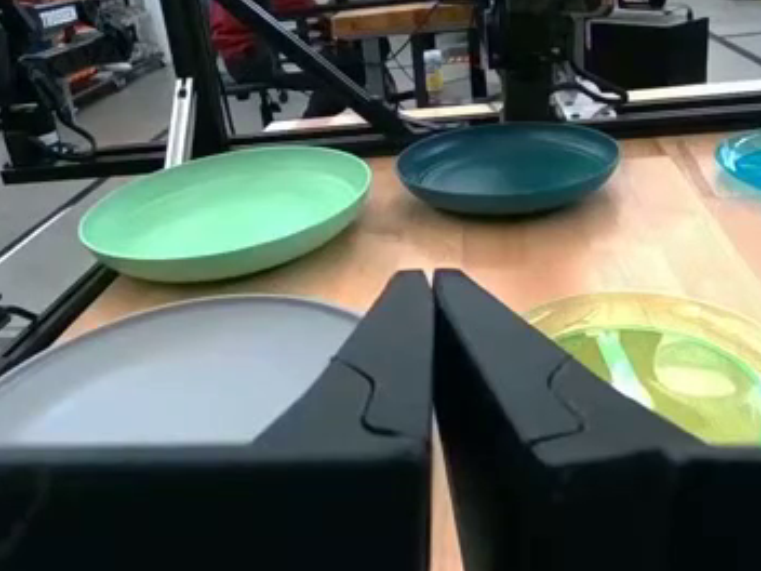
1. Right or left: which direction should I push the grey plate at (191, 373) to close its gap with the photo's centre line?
right
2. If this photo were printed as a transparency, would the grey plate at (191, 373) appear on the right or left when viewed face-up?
left
